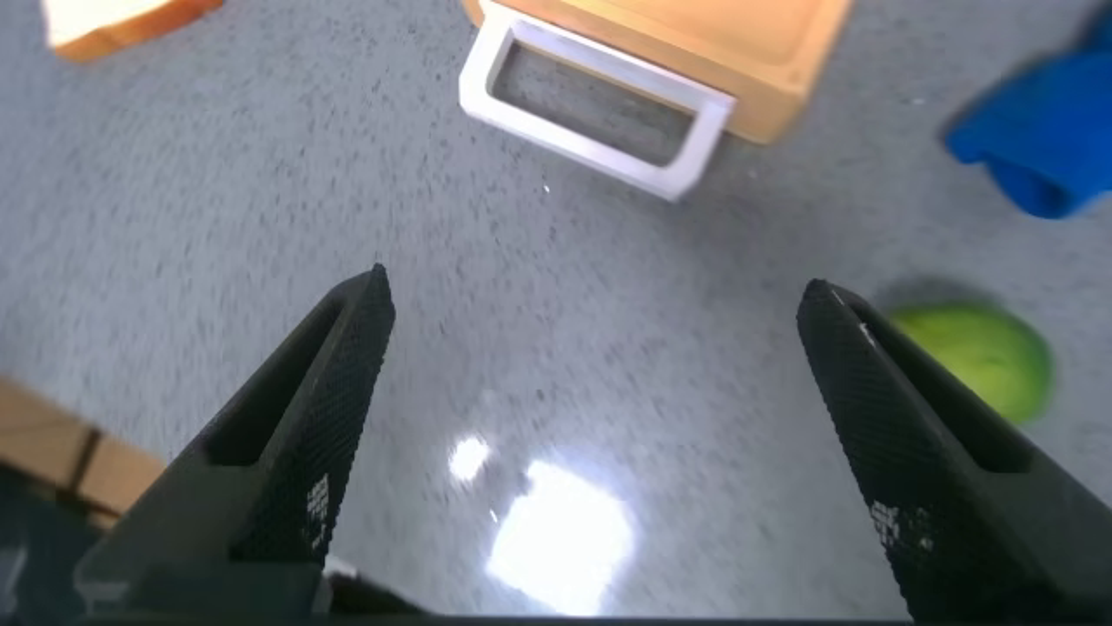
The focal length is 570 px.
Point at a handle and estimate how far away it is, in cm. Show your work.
Pixel: (511, 26)
Edges: (470, 54), (711, 152)
Size in the image = √((711 - 470)² + (152 - 54)²) = 260 px
Real size ≈ 14.6 cm
Depth = focal length · real size / size in the image = 570 · 14.6 / 260 = 32.0 cm
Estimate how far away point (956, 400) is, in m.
0.087
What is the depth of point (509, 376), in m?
0.356
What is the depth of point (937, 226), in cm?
32.6
